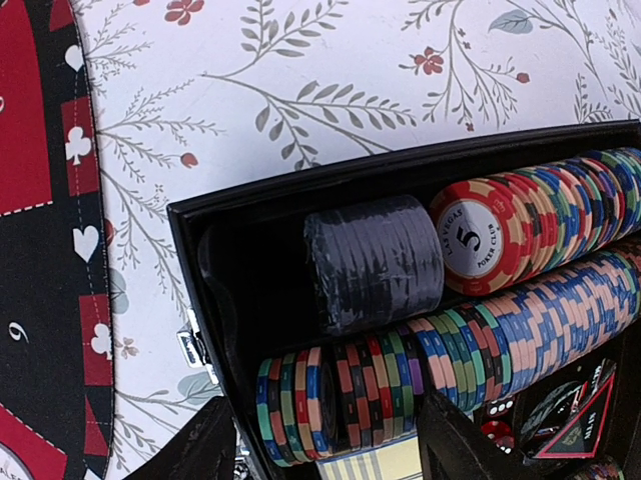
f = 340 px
Has the spot at pixel x=432, y=236 got more than 0.04 m of space between it and the camera?
[A] Yes
[B] No

A

Let me know the depth of the spot at pixel x=347, y=464.
[A] 0.23 m
[B] 0.46 m
[C] 0.11 m

C

Please determine how far apart the spot at pixel x=432, y=236 and the spot at pixel x=51, y=52 are.
[A] 0.18 m
[B] 0.10 m
[C] 0.33 m
[D] 0.60 m

A

How far does the camera sit from the spot at pixel x=403, y=342?
[A] 0.10 m
[B] 0.15 m
[C] 0.07 m
[D] 0.22 m

A

What distance is the spot at pixel x=219, y=141 from the camera at?
[A] 0.03 m
[B] 0.06 m
[C] 0.12 m

C

distance the spot at pixel x=213, y=124 and the spot at pixel x=607, y=126
[A] 0.02 m
[B] 0.16 m
[C] 0.04 m
[D] 0.08 m

B

